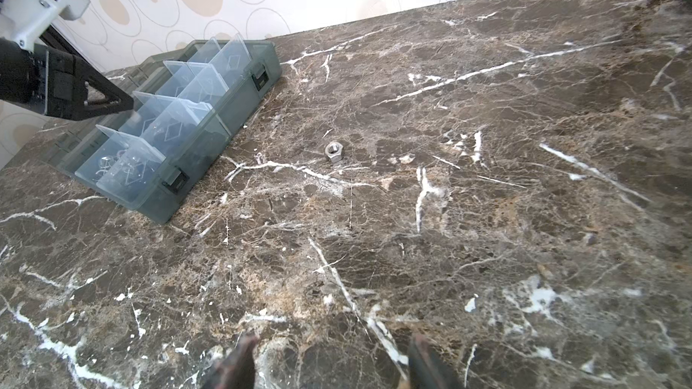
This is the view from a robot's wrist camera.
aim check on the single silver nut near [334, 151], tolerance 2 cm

Yes.

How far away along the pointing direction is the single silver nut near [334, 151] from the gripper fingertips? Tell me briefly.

Close to 24.4 cm.

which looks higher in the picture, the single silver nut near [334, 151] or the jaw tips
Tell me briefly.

The single silver nut near [334, 151] is higher in the picture.

